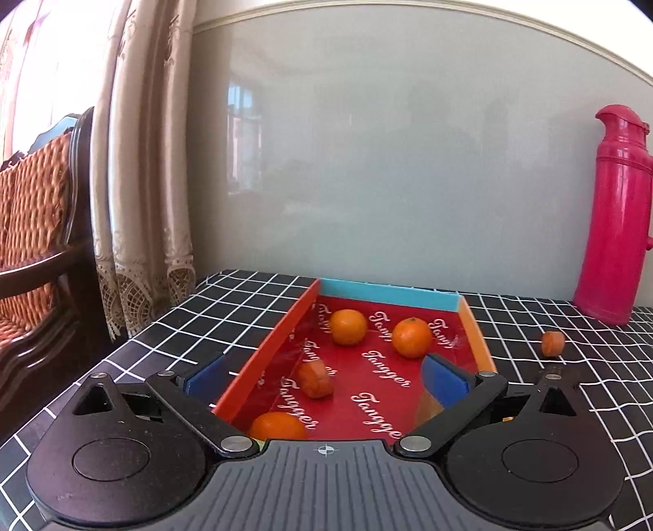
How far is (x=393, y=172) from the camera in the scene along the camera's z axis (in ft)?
1.607

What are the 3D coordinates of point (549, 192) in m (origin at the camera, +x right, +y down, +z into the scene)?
(0.406, -0.163, 0.427)

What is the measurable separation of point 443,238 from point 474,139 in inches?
7.42

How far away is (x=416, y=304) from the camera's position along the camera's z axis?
0.334 m

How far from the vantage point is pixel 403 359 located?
29.9 cm

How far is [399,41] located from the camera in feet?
1.331

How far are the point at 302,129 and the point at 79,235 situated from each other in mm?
529

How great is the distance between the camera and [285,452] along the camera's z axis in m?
0.058

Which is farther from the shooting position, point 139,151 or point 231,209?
point 231,209

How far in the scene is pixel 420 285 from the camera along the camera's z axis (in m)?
0.537

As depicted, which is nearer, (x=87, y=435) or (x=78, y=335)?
(x=87, y=435)

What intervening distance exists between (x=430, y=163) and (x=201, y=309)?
42.9 centimetres

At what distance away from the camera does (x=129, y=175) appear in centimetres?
44.0

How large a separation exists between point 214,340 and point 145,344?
83 millimetres

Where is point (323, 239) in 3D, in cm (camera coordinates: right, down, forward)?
(-0.6, -7.7, 55.4)

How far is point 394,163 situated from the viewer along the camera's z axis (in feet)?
1.591

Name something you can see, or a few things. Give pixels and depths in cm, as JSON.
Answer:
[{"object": "red box", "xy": [261, 364], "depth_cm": 21.0}, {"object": "blue end wall", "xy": [388, 296], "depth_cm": 34.1}]

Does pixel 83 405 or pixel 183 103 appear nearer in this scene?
pixel 83 405
